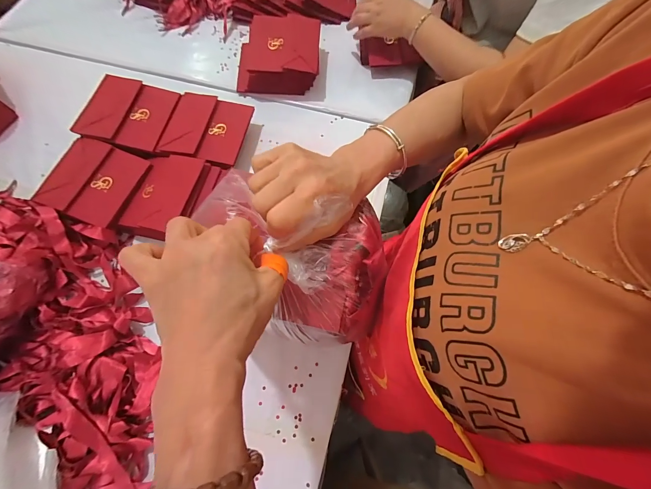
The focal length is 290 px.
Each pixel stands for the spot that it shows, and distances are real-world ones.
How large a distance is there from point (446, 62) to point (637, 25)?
0.45 metres

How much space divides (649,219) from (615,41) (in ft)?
0.43

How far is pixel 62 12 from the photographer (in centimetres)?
68.4

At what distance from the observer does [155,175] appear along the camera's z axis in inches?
20.27

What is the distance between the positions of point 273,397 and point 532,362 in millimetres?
391

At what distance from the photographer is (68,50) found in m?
0.67

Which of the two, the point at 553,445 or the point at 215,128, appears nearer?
the point at 553,445

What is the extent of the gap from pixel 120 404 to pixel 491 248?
51.3 centimetres

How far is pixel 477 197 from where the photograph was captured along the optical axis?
0.615ft

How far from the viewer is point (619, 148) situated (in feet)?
0.47

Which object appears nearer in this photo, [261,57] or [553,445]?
[553,445]

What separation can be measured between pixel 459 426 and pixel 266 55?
66.0 centimetres

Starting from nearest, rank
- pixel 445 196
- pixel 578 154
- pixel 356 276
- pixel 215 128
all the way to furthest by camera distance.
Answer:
1. pixel 578 154
2. pixel 445 196
3. pixel 356 276
4. pixel 215 128

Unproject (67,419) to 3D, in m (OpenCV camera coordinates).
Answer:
(-0.342, 0.232, 0.380)

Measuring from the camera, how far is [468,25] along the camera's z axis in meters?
0.54

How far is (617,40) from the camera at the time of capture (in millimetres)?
168

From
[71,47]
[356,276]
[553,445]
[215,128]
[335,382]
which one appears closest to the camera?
[553,445]

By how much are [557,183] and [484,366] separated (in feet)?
0.35

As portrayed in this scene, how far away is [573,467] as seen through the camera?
11.7 centimetres

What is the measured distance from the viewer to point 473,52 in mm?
517

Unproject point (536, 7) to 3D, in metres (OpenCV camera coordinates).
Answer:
(0.316, -0.354, 0.429)

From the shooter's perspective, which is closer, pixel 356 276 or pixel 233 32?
pixel 356 276

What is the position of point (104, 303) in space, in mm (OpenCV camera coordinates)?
(-359, 96, 465)
